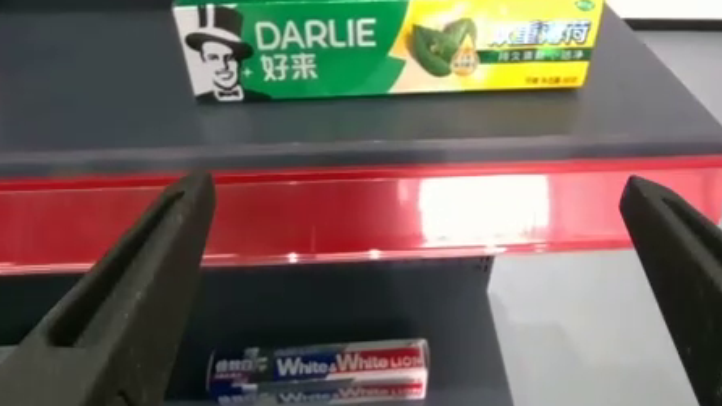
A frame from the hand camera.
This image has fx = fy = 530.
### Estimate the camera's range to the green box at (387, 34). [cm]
23.7 cm.

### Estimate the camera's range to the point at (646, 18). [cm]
234.2 cm.

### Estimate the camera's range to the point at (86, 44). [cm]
30.5 cm.

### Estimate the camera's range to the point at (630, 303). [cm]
124.1 cm.

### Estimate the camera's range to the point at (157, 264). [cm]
9.3 cm.

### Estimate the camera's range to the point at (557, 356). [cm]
115.3 cm.

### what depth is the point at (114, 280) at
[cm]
9.1 cm.

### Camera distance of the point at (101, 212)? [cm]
22.9 cm.

